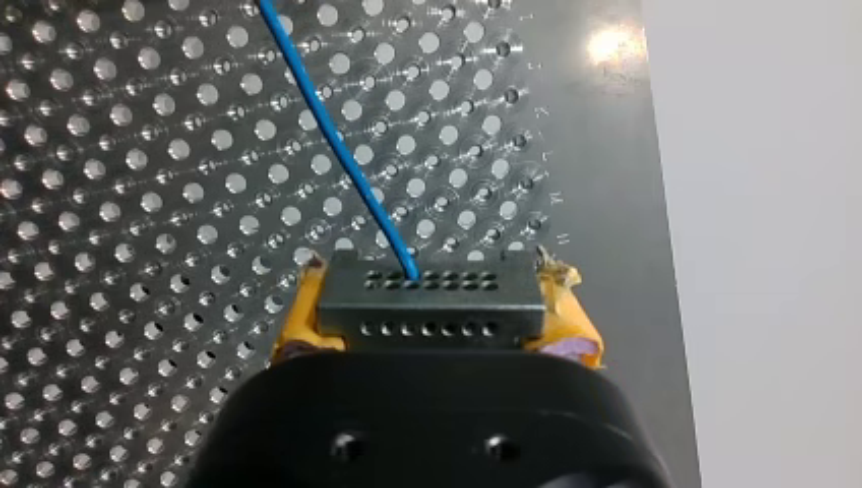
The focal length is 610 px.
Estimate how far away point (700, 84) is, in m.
0.28
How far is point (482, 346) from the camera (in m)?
0.12
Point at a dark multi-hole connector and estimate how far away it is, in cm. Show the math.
Pixel: (427, 310)
Edges: (318, 301), (541, 301)
Apparent size = 541 - 318 = 223 px
Real size ≈ 4.2 cm
Distance = focal length · real size / apparent size = 610 · 4.2 / 223 = 11.5 cm
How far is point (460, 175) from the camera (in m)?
0.28
